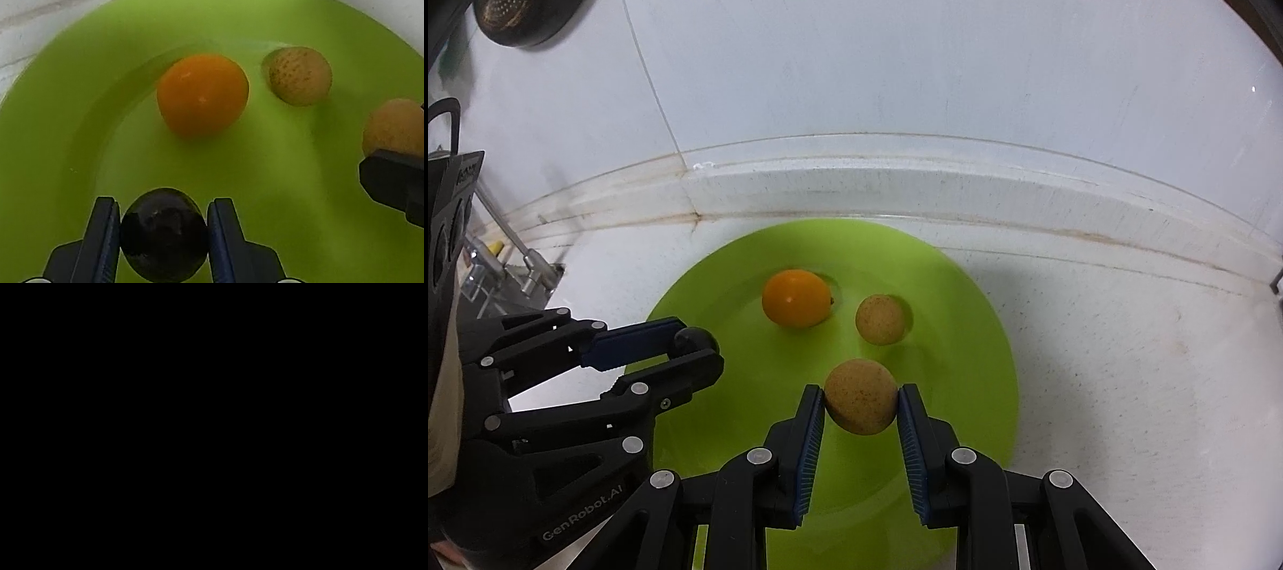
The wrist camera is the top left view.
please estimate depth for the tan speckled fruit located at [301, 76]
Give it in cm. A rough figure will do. 17 centimeters
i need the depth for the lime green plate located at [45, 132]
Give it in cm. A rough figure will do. 16 centimeters
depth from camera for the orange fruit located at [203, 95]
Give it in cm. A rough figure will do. 16 centimeters
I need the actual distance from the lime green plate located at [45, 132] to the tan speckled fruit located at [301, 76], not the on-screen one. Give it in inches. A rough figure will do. 4 inches
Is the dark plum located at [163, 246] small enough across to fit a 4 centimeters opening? Yep
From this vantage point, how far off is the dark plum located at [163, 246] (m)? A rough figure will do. 0.11 meters
